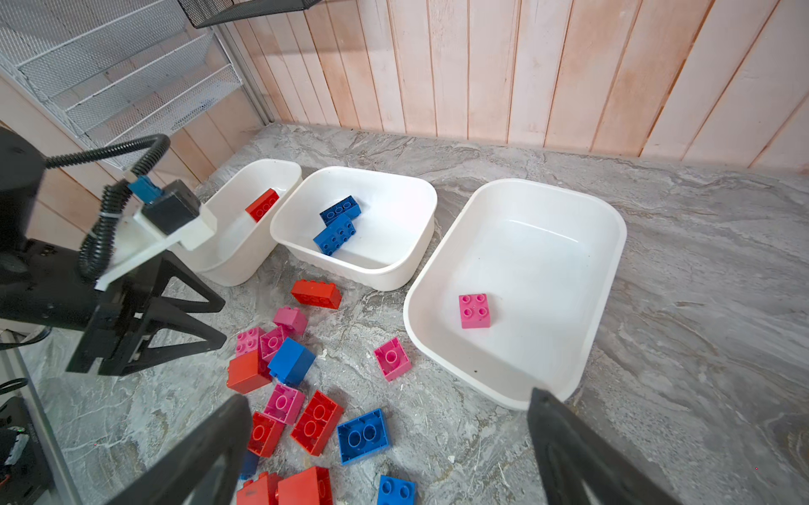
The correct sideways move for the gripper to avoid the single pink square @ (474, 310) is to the left.
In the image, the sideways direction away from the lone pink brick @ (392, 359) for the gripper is left.
